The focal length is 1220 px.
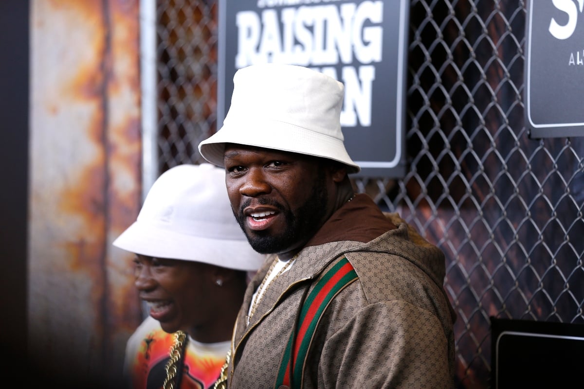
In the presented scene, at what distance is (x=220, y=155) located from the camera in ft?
14.2

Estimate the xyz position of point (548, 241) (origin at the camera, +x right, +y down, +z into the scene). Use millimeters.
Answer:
(1055, 193, 5023)

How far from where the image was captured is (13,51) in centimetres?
643

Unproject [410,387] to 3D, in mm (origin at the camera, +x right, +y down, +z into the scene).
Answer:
(281, 461, 2904)

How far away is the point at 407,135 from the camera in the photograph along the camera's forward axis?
559 centimetres

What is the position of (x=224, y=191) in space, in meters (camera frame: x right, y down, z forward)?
(-0.27, -0.01, 4.81)

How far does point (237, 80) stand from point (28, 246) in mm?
3710

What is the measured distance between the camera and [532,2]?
4.66 metres

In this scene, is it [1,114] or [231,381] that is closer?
[231,381]

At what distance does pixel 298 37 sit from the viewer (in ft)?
19.0

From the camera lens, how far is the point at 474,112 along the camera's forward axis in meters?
5.38

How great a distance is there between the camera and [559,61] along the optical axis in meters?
4.51

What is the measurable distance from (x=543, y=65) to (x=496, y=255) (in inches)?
39.6

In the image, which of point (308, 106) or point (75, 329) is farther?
point (75, 329)

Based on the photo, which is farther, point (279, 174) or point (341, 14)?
point (341, 14)

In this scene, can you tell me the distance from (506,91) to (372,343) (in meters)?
2.45

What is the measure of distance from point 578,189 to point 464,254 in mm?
750

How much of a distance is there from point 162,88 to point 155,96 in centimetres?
7

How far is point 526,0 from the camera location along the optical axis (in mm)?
4789

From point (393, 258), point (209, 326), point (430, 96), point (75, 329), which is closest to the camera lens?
point (393, 258)

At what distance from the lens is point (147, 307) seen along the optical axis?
655cm

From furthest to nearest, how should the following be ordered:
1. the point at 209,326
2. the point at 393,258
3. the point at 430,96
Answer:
1. the point at 430,96
2. the point at 209,326
3. the point at 393,258

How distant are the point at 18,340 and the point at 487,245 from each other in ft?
10.7
